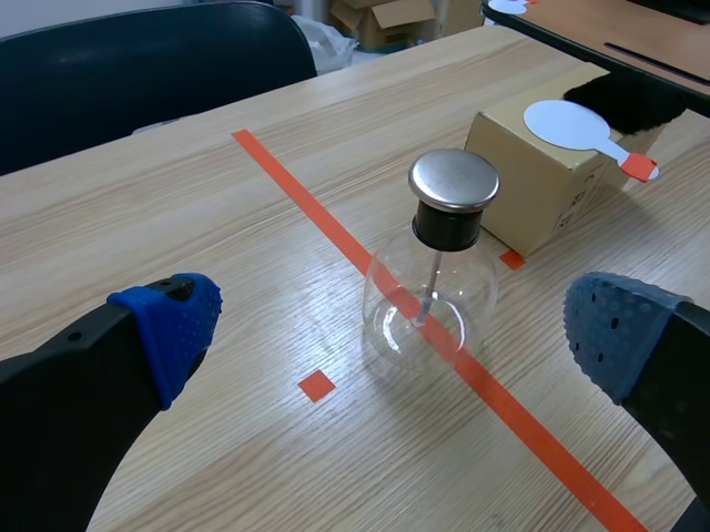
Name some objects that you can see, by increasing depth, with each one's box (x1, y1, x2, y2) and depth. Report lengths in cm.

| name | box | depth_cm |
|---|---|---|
| clear glass bottle | [363, 150, 499, 372] | 27.5 |
| cardboard box | [466, 63, 661, 256] | 35.2 |
| white round paddle | [524, 100, 659, 182] | 35.8 |
| black fuzzy object | [564, 71, 687, 135] | 37.1 |
| black chair | [0, 2, 316, 175] | 49.5 |
| white plastic bag | [292, 16, 357, 74] | 195.7 |
| cardboard box | [331, 0, 436, 50] | 196.2 |

